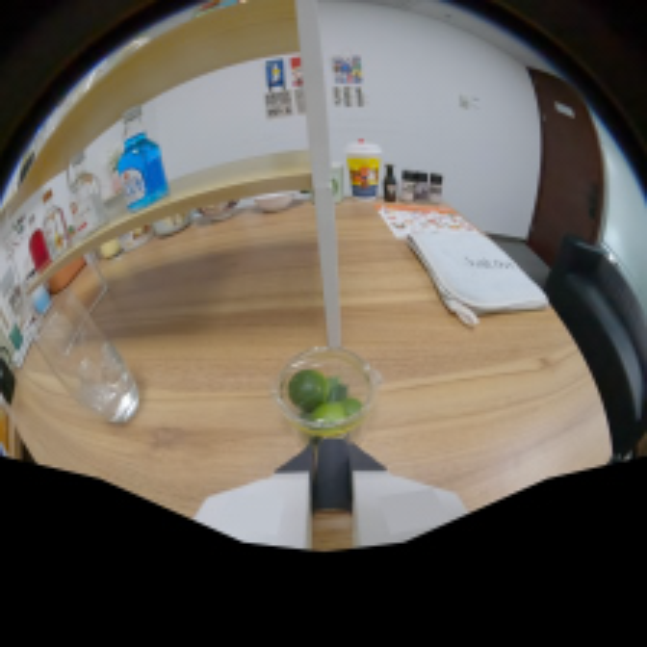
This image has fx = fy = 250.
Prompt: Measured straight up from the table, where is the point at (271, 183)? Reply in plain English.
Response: The point at (271, 183) is 15.4 centimetres above the table.

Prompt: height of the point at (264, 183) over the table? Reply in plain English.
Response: The point at (264, 183) is 15.5 centimetres above the table.

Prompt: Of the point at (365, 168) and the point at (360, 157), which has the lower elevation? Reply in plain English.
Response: Of the point at (365, 168) and the point at (360, 157), the point at (365, 168) is lower.

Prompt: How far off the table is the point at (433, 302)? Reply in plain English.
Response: The point at (433, 302) is 0.0 centimetres above the table.

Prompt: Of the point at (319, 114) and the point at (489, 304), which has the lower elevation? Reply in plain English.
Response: The one that's lower is the point at (489, 304).

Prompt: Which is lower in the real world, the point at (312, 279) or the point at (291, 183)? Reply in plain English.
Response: Of the point at (312, 279) and the point at (291, 183), the point at (312, 279) is lower.

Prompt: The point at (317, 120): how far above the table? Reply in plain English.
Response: Measured up from the table, the point at (317, 120) is at 19.2 centimetres.

